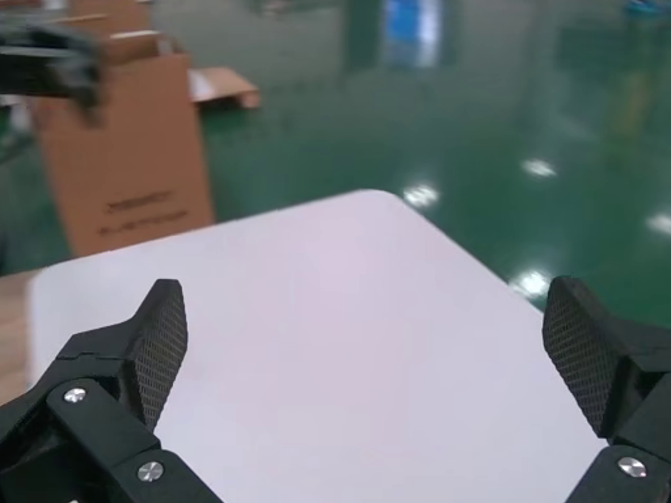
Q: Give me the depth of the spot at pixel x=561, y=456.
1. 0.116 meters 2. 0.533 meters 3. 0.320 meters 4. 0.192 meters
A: 2
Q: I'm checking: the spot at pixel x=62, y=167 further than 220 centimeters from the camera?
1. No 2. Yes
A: 1
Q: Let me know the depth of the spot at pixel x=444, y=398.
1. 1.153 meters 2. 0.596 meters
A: 2
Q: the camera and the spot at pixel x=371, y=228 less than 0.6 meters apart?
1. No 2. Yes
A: 1
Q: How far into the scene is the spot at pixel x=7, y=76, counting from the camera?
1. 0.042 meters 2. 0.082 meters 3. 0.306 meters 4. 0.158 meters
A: 3
